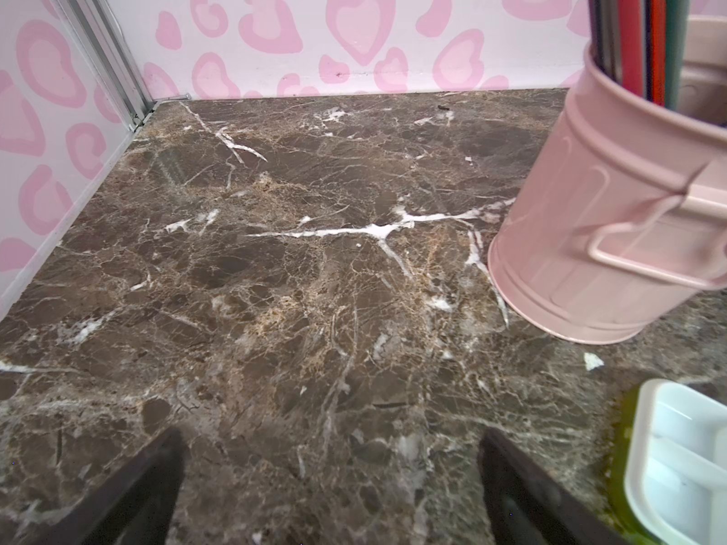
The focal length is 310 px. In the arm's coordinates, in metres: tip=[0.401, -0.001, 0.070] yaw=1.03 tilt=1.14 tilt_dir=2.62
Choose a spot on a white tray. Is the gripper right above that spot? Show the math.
White tray: pixel (680, 472)
Going straight down, the gripper lands at: (336, 472)
Offset right in the image ~ 0.139 m
Offset up in the image ~ -0.004 m
Image right, in the arm's axes = (cos(yaw), sin(yaw)) = (cos(1.03), sin(1.03)) = (0.515, 0.857)
Image up, in the arm's axes = (-sin(yaw), cos(yaw)) = (-0.857, 0.515)
Move = offset right * image right + offset up * image up = 0.139 * (0.515, 0.857) + (-0.004) * (-0.857, 0.515) = (0.075, 0.117) m
New position = tip + move = (0.401, -0.001) + (0.075, 0.117) = (0.476, 0.116) m
Length of the move = sqrt(0.075**2 + 0.117**2) = 0.139 m
Lined up (within 0.02 m)? 0.139 >= 0.02, so no
